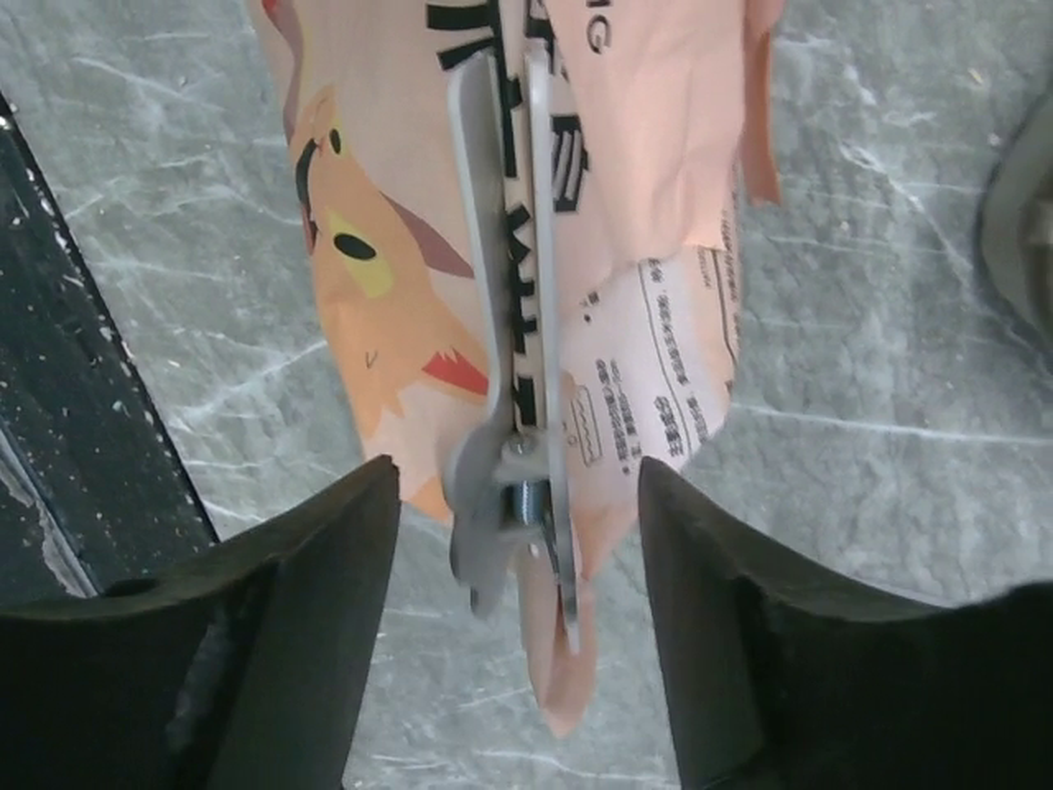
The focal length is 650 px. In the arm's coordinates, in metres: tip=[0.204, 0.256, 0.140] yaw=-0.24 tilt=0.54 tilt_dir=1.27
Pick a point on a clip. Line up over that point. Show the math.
Clip: at (505, 489)
Where the gripper would land: (515, 471)
Gap right in the image ≈ -0.002 m
Gap up in the image ≈ -0.005 m
Image right, in the arm's axes = (cos(yaw), sin(yaw)) = (cos(-0.24), sin(-0.24)) = (0.971, -0.238)
Image up, in the arm's axes = (-sin(yaw), cos(yaw)) = (0.238, 0.971)
Move = gap right × image right + gap up × image up = -0.002 × (0.971, -0.238) + (-0.005) × (0.238, 0.971) = (-0.003, -0.004) m
New position = tip + move = (0.204, 0.256) + (-0.003, -0.004) = (0.201, 0.252) m
Distance to move = √((-0.003)² + (-0.004)²) = 0.005 m
Already lined up (within 0.02 m)? 0.005 < 0.02, so yes
